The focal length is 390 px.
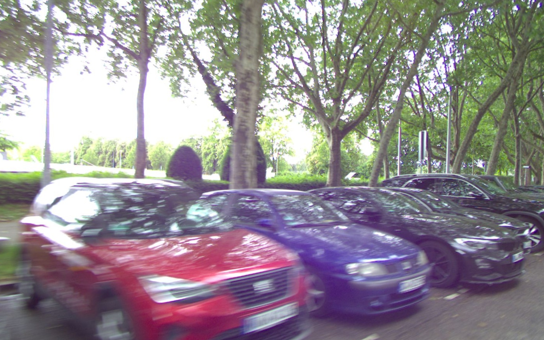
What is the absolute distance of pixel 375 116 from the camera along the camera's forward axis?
35.5 metres

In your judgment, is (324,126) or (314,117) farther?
(314,117)

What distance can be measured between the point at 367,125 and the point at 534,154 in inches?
1283

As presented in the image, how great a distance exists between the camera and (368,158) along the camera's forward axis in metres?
74.6

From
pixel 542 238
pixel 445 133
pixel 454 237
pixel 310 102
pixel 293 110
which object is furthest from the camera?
pixel 445 133

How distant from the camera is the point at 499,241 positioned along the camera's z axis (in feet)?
18.6

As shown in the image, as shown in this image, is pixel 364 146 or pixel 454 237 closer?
pixel 454 237

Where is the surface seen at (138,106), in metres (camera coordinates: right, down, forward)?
(-5.41, -2.48, 15.14)

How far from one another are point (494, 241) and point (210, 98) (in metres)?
14.8

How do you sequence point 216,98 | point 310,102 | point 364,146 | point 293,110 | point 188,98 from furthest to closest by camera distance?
point 364,146
point 293,110
point 310,102
point 188,98
point 216,98

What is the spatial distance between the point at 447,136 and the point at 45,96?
37.4 m

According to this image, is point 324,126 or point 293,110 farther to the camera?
point 293,110

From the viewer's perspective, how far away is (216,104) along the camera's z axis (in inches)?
763

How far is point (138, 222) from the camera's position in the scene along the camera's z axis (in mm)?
4547

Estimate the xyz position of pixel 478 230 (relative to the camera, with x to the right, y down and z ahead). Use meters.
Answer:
(2.89, 0.83, 5.76)

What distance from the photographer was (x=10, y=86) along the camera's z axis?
15467 mm

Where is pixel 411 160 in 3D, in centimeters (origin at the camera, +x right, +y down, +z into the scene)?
(2024, -130, 5913)

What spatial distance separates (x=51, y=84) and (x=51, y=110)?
33.2 inches

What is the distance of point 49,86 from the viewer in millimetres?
12526

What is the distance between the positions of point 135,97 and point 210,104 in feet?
12.7

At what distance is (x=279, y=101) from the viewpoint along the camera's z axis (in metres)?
32.0

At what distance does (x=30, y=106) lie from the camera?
1651 centimetres

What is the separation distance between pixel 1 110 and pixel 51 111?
6181 millimetres
